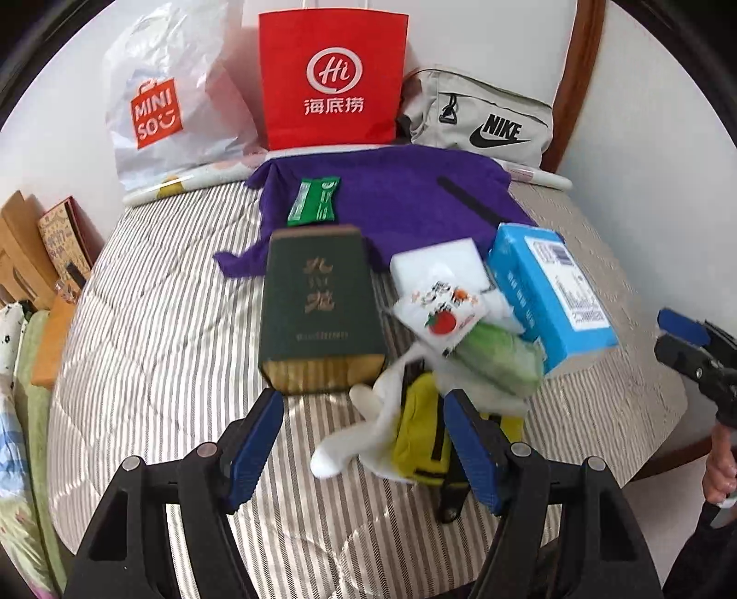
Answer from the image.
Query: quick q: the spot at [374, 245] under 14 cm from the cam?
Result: no
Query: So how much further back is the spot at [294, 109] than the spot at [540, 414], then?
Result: The gap is 14.4 cm.
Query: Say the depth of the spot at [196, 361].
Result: Depth: 21.5 cm.
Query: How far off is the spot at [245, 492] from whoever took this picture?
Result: 6.8 cm or so.
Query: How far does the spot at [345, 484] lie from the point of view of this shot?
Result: Roughly 17.4 cm.
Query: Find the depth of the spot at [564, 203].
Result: Looks like 45.4 cm.
